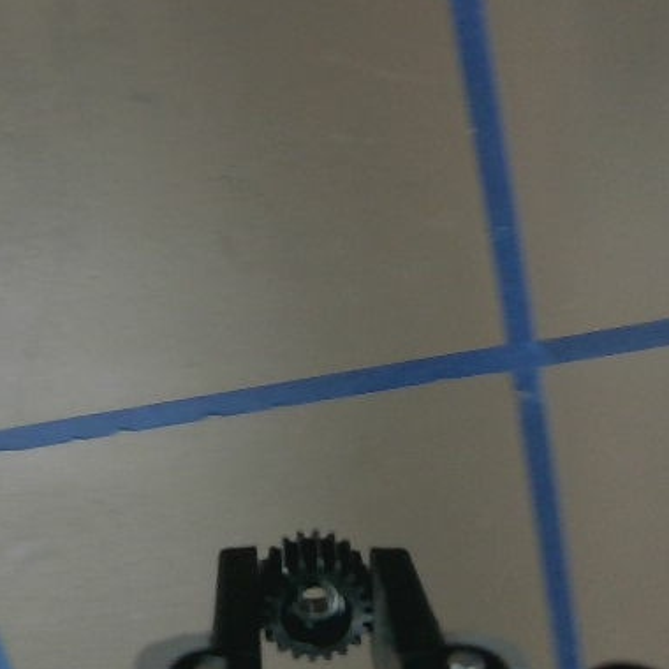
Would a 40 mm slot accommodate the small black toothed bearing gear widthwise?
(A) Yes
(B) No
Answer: A
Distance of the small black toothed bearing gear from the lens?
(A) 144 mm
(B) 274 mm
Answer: A
